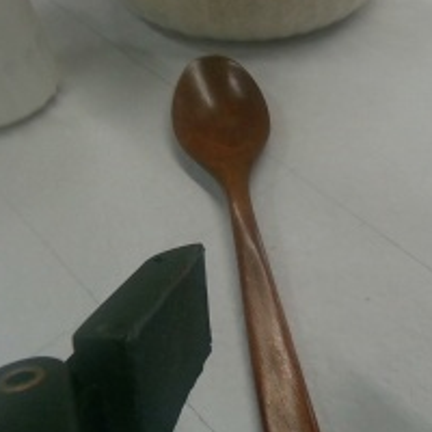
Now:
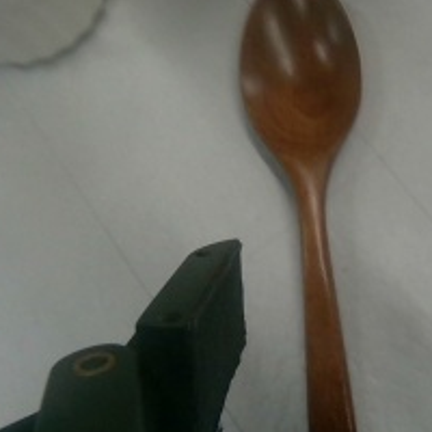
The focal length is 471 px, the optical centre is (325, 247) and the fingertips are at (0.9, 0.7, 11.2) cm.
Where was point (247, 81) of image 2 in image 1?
[178, 124]
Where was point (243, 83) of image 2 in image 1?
[174, 130]
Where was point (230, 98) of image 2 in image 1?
[164, 144]
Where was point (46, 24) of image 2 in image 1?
[7, 93]
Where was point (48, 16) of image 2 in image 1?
[10, 85]
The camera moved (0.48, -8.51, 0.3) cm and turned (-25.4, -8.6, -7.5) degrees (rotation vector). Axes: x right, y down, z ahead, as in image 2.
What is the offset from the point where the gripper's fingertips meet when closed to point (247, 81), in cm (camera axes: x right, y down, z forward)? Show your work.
In image 1: (178, 124)
Lens distortion: small
Without the rotation = (178, 124) rotated by (25.4, 8.6, 7.5) degrees = (262, -157)
Disparity in y = -157 - 81 = -238 px
Pixels from centre = -157 - 247 = -404 px
Depth = (focal length · move down - pixels from centre · move ahead) / disparity = (471 · (-8.51) - (-404) · 0.3) / (-238) = (-4008.21 - (-121.2)) / (-238) = -3887.01 / (-238) = 16.3 cm
Right of the camera = (x - centre x) · depth / focal length = (247 - 325) · 16.3 / 471 = -2.7 cm
Down from the camera = (y - centre y) · depth / focal length = (81 - 247) · 16.3 / 471 = -5.7 cm
From the fingertips = (right, down, depth) - fingertips = (-2.7, -5.7, 16.3) - (0.9, 0.7, 11.2) = (-3.6, -6.4, 5.1) cm
Between the fingers? no
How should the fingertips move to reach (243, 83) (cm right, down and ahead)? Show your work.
In image 1: (174, 130)
Lens distortion: small
Without the rotation = (174, 130) rotated by (25.4, 8.6, 7.5) degrees = (257, -148)
Disparity in y = -148 - 83 = -231 px
Pixels from centre = -148 - 247 = -395 px
Depth = (focal length · move down - pixels from centre · move ahead) / disparity = (471 · (-8.51) - (-395) · 0.3) / (-231) = (-4008.21 - (-118.5)) / (-231) = -3889.71 / (-231) = 16.8 cm
Right of the camera = (x - centre x) · depth / focal length = (243 - 325) · 16.8 / 471 = -2.9 cm
Down from the camera = (y - centre y) · depth / focal length = (83 - 247) · 16.8 / 471 = -5.8 cm
From the fingertips = (right, down, depth) - fingertips = (-2.9, -5.8, 16.8) - (0.9, 0.7, 11.2) = (-3.8, -6.5, 5.6) cm
Between the fingers? no
